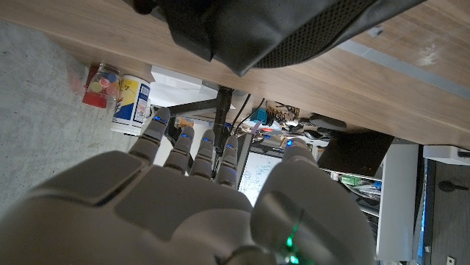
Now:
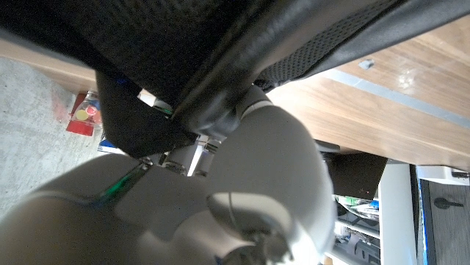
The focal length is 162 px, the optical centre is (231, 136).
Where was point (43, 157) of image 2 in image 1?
[64, 126]
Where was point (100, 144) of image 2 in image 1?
[114, 116]
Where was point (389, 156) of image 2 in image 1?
[396, 134]
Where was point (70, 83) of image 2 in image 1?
[82, 55]
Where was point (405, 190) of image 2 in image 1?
[410, 172]
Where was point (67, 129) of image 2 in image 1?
[83, 101]
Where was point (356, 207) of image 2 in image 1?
[358, 188]
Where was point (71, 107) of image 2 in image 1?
[85, 79]
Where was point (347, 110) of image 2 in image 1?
[355, 82]
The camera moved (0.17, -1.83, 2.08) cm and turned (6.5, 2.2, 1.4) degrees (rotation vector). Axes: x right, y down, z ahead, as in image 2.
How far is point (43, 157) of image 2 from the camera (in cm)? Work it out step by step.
In image 1: (64, 126)
Lens distortion: small
With the camera's turn undone = (64, 126) rotated by (-6.5, -2.2, -1.4) degrees = (51, 149)
Shift in x = 51 - 43 = 8 px, too small to triangulate
Depth ≈ 56.8 cm
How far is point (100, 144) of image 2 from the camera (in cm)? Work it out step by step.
In image 1: (114, 116)
Lens distortion: small
With the camera's turn undone = (114, 116) rotated by (-6.5, -2.2, -1.4) degrees = (105, 137)
Shift in y = 137 - 144 = -7 px, too small to triangulate
Depth ≈ 61.6 cm
